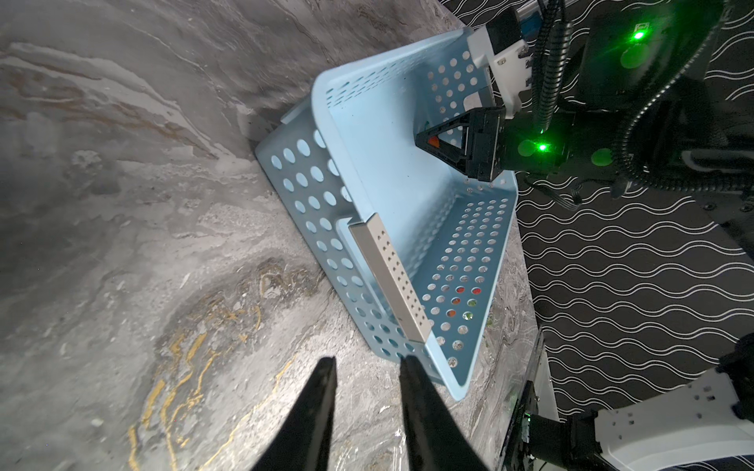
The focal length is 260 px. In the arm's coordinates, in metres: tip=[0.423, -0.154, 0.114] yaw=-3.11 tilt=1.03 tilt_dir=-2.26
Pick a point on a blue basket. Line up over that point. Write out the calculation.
Blue basket: pixel (344, 164)
Where the gripper would land: (249, 340)
Gap right in the image ~ -0.002 m
Gap up in the image ~ 0.081 m
Image right, in the arm's axes = (cos(yaw), sin(yaw)) = (cos(-3.11), sin(-3.11)) = (-1.000, -0.032)
Image up, in the arm's axes = (-sin(yaw), cos(yaw)) = (0.032, -1.000)
Move = gap right * image right + gap up * image up = -0.002 * (-1.000, -0.032) + 0.081 * (0.032, -1.000) = (0.005, -0.081) m
New position = tip + move = (0.423, -0.154) + (0.005, -0.081) = (0.428, -0.235) m
Distance to move = sqrt(0.005**2 + (-0.081)**2) = 0.081 m
Already lined up (within 0.02 m)? 0.081 >= 0.02, so no
